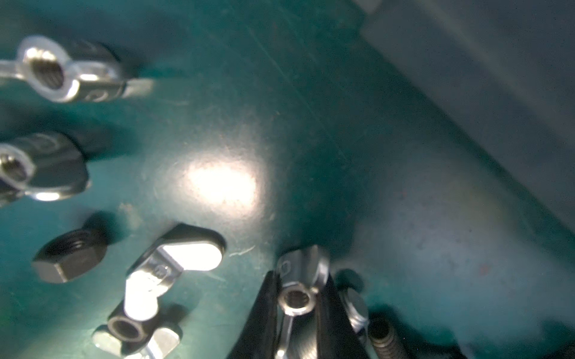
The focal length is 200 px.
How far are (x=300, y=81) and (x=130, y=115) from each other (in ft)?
0.218

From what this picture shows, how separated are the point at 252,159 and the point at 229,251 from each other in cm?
4.7

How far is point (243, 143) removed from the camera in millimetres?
78

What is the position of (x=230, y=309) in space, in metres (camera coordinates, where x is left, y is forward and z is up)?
(0.031, 0.113, -0.072)

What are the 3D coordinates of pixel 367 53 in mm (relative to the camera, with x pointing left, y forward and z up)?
(-26, 64, 35)

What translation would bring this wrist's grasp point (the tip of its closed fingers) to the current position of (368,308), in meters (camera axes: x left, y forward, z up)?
(-0.041, 0.006, -0.013)

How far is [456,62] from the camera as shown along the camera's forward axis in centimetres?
6.2

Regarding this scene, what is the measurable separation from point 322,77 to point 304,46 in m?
0.011

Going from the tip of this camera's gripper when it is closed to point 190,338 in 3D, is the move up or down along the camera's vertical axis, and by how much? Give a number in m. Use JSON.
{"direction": "down", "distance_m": 0.046}

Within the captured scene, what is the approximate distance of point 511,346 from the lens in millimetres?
103

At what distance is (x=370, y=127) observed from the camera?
7.2 cm

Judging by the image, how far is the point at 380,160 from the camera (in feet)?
0.249

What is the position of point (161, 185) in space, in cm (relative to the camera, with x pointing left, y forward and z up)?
(5.5, 8.8, -0.5)

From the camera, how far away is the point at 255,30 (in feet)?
0.212

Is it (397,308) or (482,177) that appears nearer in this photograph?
(482,177)

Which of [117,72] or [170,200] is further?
[170,200]

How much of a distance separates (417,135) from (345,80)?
3.2cm

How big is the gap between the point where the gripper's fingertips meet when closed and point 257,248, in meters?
0.022

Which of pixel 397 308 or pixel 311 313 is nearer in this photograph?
pixel 311 313

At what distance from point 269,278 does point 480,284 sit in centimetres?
9.6

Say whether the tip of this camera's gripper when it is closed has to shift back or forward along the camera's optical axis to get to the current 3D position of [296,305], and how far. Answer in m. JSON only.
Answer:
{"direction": "back", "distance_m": 0.019}

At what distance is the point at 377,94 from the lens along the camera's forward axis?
68 mm

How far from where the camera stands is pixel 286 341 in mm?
63

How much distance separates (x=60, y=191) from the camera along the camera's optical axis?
0.075 metres
